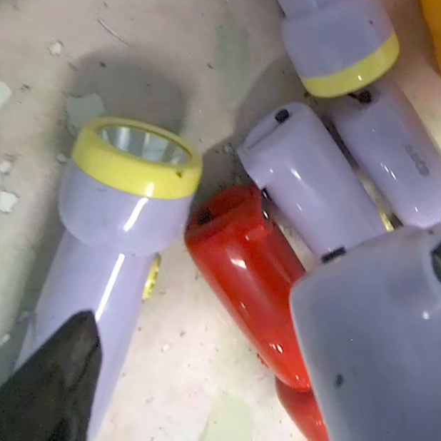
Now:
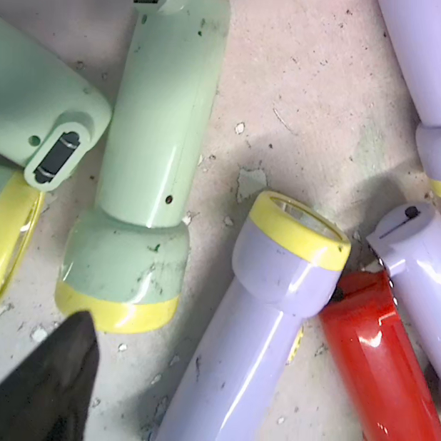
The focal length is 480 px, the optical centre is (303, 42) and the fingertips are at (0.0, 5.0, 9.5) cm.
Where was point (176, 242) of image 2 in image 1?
out of view
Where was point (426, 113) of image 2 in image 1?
[285, 3]
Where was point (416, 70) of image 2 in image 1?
out of view
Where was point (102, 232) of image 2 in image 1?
out of view
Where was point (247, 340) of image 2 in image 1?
[83, 289]
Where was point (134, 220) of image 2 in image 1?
out of view
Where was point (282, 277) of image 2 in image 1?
[110, 217]
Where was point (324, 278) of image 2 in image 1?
[167, 209]
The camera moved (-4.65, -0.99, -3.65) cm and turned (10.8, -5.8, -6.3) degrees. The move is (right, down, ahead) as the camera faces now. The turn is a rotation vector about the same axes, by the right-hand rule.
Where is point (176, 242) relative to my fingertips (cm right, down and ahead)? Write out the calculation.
Same point in image 1: out of view, so can't triangulate
Estimated depth ≈ 18.1 cm
Right of the camera ≈ -4.7 cm
Down from the camera ≈ 7.0 cm
Offset = (right, down, depth) − fingertips = (-4.7, 7.0, 18.1) − (0.0, 5.0, 9.5) = (-4.7, 2.0, 8.6) cm
If I closed now, would that point be between the fingertips? no
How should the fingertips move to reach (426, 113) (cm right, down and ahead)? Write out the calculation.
Same point in image 1: (285, 3)
Lens distortion: small
With the camera's turn undone = (285, 3) rotated by (-10.8, 5.8, 6.3) degrees = (333, 95)
Shift in x = 333 − 426 = -93 px
Pixels from centre = 333 − 303 = 30 px
Depth = (focal length × move right − pixels from centre × move ahead) ÷ shift = (480 × (-4.65) − 30 × (-3.65)) ÷ (-93) = (-2232 − (-109.5)) ÷ (-93) = -2122.5 ÷ (-93) = 22.8 cm
Right of the camera ≈ 5.9 cm
Down from the camera ≈ 3.2 cm
Offset = (right, down, depth) − fingertips = (5.9, 3.2, 22.8) − (0.0, 5.0, 9.5) = (5.9, -1.8, 13.3) cm
If I closed now, would that point be between the fingertips? no
